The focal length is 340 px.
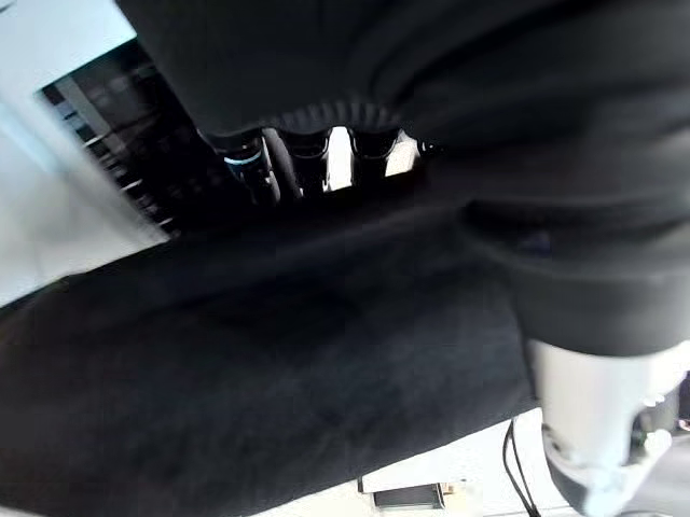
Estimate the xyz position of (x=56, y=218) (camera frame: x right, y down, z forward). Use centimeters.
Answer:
(-19.8, -4.1, 22.6)

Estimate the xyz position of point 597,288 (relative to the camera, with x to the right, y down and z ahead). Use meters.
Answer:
(0.046, 0.002, 0.063)

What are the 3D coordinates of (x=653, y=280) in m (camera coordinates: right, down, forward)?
(0.054, 0.000, 0.061)

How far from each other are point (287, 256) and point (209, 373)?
0.138 feet

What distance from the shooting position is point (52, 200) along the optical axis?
0.216 metres

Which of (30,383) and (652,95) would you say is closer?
(652,95)

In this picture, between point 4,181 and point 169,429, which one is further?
point 4,181

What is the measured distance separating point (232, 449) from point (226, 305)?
43 millimetres

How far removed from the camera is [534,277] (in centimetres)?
6.9

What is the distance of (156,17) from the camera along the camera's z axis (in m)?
0.064

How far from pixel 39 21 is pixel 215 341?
0.576 ft

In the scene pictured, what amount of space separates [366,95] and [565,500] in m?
0.157

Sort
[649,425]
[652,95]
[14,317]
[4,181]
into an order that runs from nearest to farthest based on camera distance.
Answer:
[652,95] → [649,425] → [14,317] → [4,181]

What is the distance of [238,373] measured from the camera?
4.00 inches

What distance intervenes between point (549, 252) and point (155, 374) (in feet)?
0.357

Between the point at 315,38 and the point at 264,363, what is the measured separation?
0.275ft

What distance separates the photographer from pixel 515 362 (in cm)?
14.1

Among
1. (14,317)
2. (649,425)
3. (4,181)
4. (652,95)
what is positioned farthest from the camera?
(4,181)

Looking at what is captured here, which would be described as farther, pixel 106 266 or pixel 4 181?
pixel 4 181

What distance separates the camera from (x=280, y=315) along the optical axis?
0.346ft

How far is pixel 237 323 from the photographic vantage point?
0.343 feet

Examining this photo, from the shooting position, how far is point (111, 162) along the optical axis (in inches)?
7.89

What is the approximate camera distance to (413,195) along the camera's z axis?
0.140m
